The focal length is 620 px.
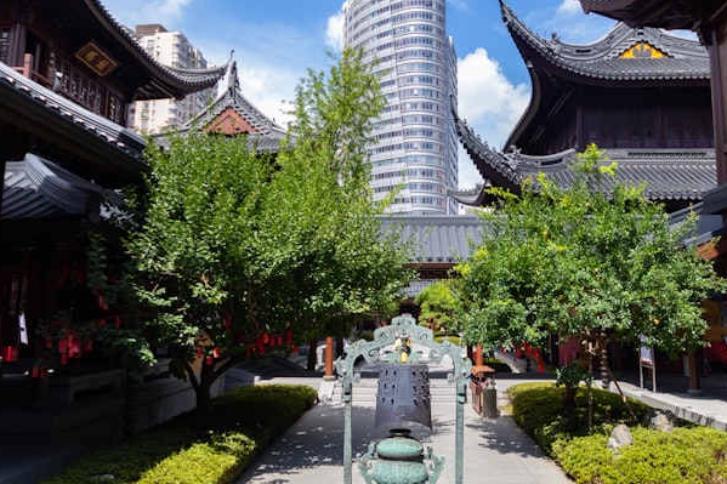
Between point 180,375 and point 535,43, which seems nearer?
point 180,375

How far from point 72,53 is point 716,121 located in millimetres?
14445

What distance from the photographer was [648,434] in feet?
25.4

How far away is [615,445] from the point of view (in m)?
7.65

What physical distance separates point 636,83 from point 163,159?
15.3 meters

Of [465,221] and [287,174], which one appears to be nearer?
[287,174]

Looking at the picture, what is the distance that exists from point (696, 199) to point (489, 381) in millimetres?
8668

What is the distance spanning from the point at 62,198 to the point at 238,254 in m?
3.23

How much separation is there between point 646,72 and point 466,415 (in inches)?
481

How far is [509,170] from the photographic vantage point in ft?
59.5

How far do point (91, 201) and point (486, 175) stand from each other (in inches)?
547

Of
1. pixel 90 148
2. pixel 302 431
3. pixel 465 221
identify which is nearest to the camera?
pixel 90 148

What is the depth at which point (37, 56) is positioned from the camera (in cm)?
1390

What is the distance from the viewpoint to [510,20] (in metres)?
18.4

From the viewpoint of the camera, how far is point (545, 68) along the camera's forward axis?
18871mm

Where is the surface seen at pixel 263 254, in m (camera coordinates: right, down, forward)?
(-1.18, 0.14, 7.47)

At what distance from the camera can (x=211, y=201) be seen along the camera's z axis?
331 inches

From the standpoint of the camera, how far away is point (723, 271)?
12.0 metres

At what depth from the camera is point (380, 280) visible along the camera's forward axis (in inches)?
392

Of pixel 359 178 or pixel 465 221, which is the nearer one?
pixel 359 178

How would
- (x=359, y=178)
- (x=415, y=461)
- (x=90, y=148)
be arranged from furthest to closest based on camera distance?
(x=359, y=178), (x=90, y=148), (x=415, y=461)

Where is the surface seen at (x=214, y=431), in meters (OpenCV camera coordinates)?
(-2.02, 2.58, 8.65)

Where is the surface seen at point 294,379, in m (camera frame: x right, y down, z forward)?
(-1.95, 3.91, 17.95)
